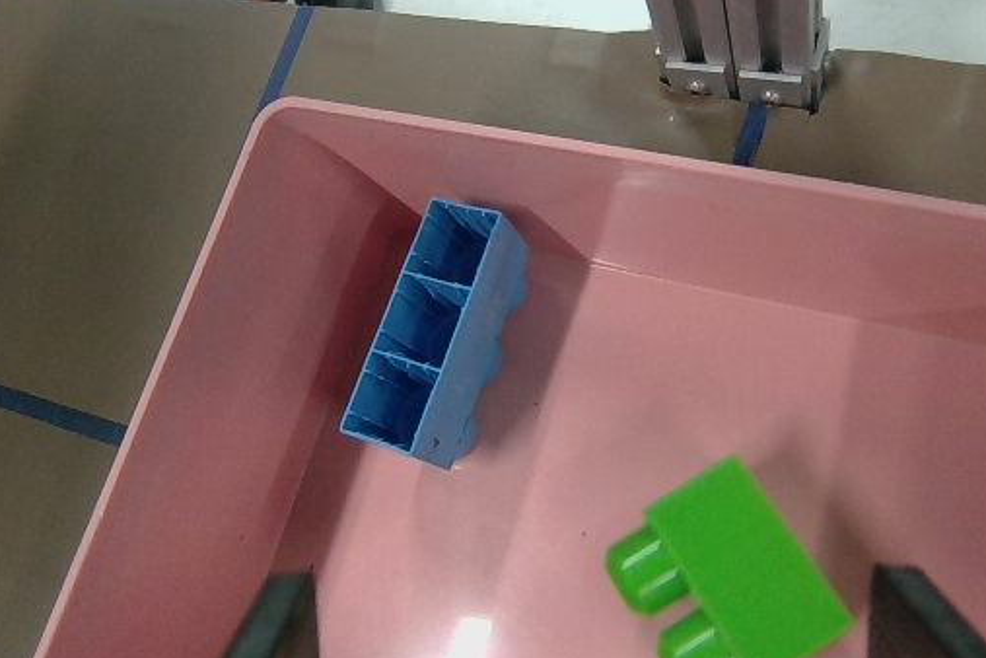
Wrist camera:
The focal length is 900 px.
For the TCP to aim directly at the blue block near (467,234), the required in-plane correction is 3.4cm to the left and 4.6cm up.
